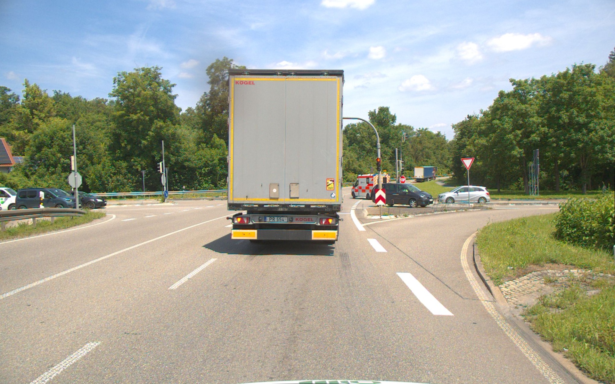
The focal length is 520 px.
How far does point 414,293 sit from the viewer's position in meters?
7.60

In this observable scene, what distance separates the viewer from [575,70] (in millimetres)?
52711

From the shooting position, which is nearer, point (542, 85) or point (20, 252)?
point (20, 252)

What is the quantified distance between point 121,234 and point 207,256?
20.2 feet

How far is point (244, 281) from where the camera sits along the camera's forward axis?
837 cm

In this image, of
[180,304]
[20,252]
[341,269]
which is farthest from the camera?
[20,252]

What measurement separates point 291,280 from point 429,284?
2.24 meters

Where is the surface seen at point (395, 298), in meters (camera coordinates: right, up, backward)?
(1.15, -1.46, -7.18)

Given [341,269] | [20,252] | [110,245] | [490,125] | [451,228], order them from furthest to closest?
[490,125] → [451,228] → [110,245] → [20,252] → [341,269]

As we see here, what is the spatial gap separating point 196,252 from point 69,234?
6.64m

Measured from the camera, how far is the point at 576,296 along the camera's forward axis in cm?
705

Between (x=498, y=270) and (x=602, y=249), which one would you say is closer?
(x=498, y=270)

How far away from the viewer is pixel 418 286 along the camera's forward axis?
26.5 ft

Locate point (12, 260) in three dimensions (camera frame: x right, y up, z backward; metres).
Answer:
(-6.14, -1.40, -10.56)

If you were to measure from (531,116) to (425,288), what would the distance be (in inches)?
2072

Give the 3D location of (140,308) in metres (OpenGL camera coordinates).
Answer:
(-2.19, -1.45, -6.57)

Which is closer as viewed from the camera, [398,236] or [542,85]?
[398,236]

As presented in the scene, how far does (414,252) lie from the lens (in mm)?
12232

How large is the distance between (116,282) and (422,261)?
5.95m

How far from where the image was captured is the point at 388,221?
2309 centimetres

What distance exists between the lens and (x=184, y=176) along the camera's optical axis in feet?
209

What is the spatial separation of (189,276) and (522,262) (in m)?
5.86

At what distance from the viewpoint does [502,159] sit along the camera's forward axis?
58.5 m
